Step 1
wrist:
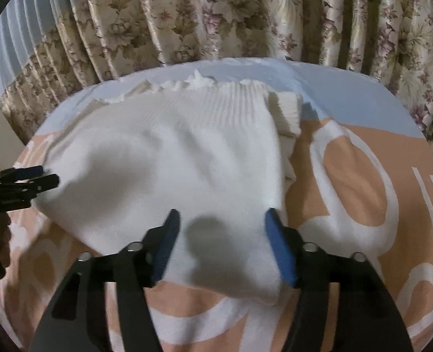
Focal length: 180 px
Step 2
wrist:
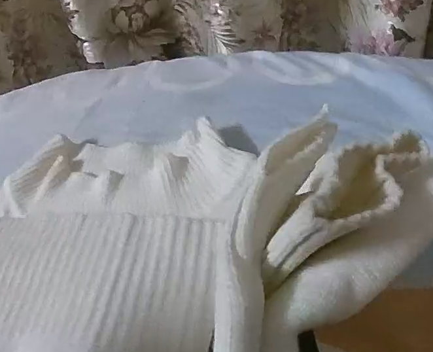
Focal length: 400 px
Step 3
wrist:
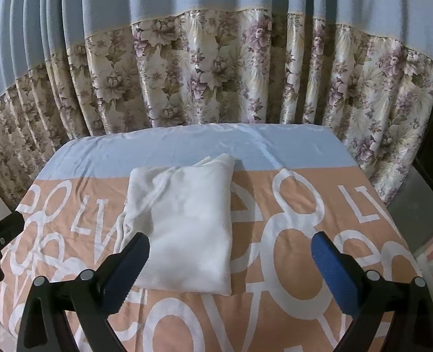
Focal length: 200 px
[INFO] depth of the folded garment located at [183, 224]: 30.3 cm
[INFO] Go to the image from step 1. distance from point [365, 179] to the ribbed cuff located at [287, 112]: 10.9 cm
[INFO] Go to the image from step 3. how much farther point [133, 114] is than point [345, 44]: 37.9 cm
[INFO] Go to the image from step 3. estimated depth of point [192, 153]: 51.8 cm
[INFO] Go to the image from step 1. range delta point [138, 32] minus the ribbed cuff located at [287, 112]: 33.0 cm
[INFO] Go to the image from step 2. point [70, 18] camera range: 54.5 cm
